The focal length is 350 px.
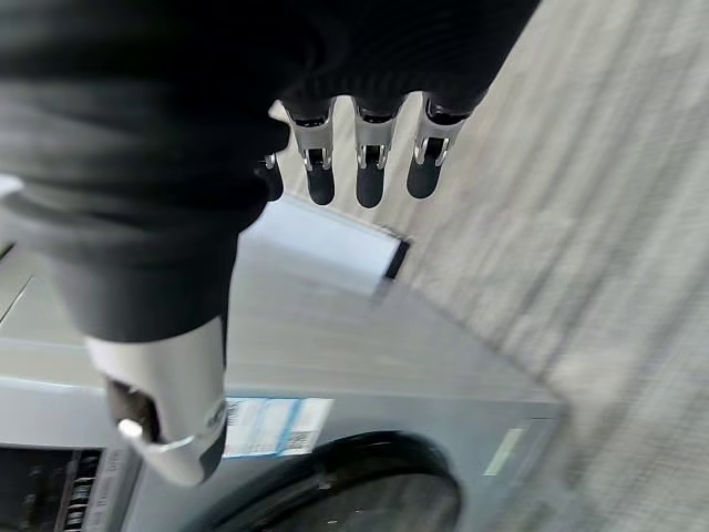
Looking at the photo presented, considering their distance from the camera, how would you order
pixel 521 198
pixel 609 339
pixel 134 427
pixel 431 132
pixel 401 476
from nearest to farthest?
pixel 134 427 → pixel 431 132 → pixel 401 476 → pixel 609 339 → pixel 521 198

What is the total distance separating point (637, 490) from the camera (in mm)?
502

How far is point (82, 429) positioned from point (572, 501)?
69.2 centimetres

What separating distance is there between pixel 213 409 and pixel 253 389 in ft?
0.754

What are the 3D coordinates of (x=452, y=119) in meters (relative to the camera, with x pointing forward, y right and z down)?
(0.132, 0.043, -0.062)

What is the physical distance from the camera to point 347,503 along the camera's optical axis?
0.350 m

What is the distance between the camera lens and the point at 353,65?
0.230 feet

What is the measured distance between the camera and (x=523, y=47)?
0.845 m

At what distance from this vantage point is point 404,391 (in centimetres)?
37.4

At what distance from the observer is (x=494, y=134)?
85.9cm

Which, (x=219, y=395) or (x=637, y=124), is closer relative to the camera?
(x=219, y=395)

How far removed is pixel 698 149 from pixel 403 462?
64.7 cm

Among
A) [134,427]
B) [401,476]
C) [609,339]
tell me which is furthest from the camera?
[609,339]

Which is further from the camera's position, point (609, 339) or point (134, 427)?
point (609, 339)

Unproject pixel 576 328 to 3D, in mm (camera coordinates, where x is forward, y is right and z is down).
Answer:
(615, 420, 81)

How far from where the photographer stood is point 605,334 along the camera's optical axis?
1.904 feet

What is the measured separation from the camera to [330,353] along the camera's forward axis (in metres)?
0.390

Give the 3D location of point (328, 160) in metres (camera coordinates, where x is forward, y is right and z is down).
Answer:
(0.158, -0.004, -0.056)

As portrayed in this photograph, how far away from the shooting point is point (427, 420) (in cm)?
39.7

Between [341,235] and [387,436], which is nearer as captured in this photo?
[387,436]

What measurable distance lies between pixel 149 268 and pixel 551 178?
32.99 inches

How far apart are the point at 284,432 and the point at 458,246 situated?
69.7cm
